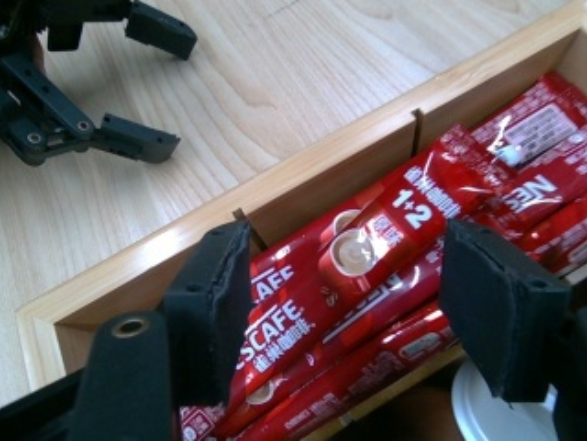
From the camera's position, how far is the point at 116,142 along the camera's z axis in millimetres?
212

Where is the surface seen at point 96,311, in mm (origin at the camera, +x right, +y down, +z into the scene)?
(-65, 30, 136)

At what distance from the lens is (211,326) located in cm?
6.9

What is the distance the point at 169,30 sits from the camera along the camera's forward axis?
0.821 feet

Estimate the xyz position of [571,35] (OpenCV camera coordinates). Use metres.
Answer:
(0.099, -0.066, 0.136)

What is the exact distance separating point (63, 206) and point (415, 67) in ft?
0.737

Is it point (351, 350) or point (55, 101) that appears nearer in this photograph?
point (351, 350)

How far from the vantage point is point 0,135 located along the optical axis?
0.631 ft

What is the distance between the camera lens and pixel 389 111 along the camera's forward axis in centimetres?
13.6

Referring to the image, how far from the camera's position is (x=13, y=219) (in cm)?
24.5

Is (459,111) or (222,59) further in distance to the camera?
(222,59)

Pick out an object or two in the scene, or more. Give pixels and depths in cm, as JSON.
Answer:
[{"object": "red sachets", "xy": [402, 228], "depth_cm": 12.2}]

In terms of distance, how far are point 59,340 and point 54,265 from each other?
11.6 centimetres

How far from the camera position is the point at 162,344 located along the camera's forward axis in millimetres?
62

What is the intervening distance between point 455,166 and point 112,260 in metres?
0.115

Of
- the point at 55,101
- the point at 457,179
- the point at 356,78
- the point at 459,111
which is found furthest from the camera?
the point at 356,78

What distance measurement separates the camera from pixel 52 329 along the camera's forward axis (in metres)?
0.129

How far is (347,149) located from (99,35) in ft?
0.839
